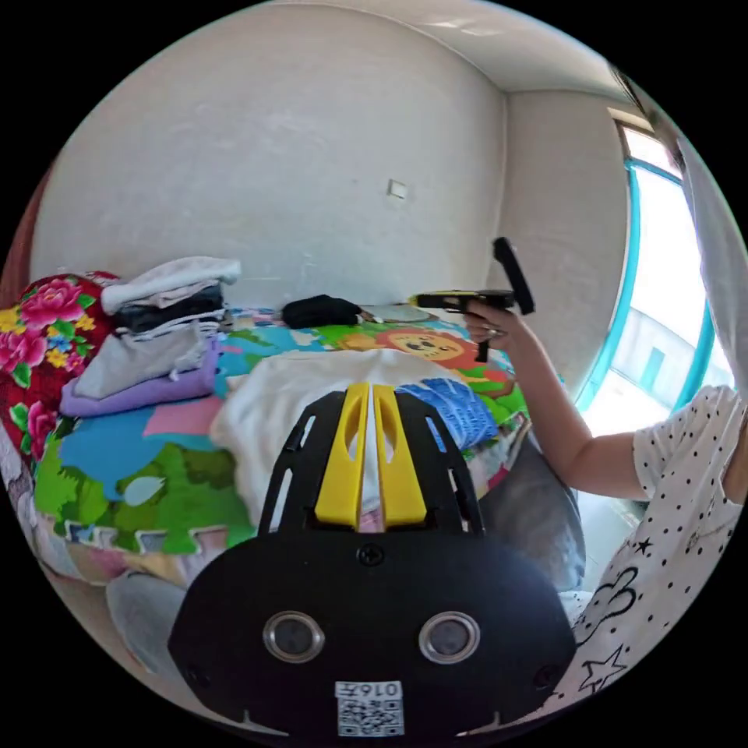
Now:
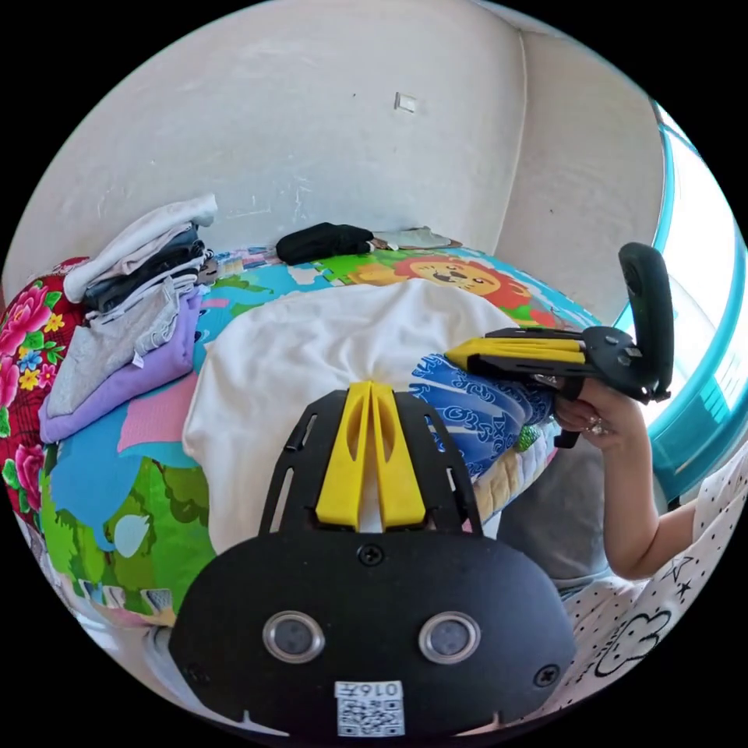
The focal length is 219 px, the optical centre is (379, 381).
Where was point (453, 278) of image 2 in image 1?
[422, 347]
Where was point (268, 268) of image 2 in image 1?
[274, 328]
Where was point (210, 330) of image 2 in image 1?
[228, 369]
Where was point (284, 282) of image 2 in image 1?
[287, 341]
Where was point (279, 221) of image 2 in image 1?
[286, 289]
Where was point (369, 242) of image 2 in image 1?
[358, 315]
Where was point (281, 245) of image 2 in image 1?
[287, 310]
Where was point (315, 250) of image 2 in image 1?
[314, 318]
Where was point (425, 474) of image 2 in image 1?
on the gripper
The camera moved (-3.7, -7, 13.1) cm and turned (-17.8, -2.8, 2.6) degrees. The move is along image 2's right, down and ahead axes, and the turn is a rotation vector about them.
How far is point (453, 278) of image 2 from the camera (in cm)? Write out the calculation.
Same point in image 1: (422, 347)
Lens distortion: too large to triangulate
Estimated depth ~ 65.1 cm
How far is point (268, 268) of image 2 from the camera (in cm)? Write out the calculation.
Same point in image 1: (274, 328)
Lens distortion: too large to triangulate
Estimated depth ~ 66.0 cm
